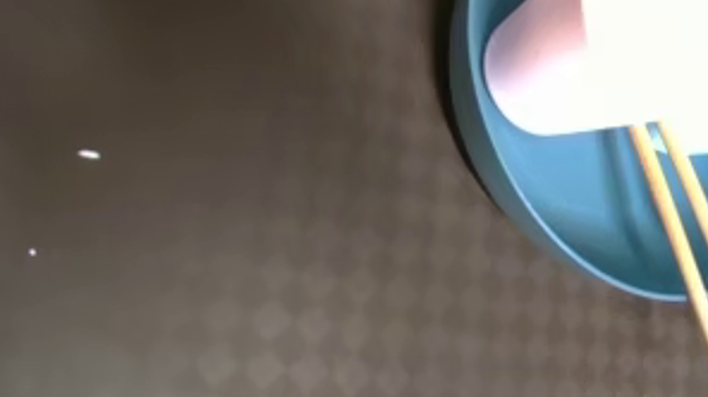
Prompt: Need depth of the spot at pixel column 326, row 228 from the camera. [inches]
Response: approx. 12.1 inches

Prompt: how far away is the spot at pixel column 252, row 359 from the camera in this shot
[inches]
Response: approx. 11.4 inches

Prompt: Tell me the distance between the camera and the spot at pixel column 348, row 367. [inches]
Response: approx. 12.0 inches

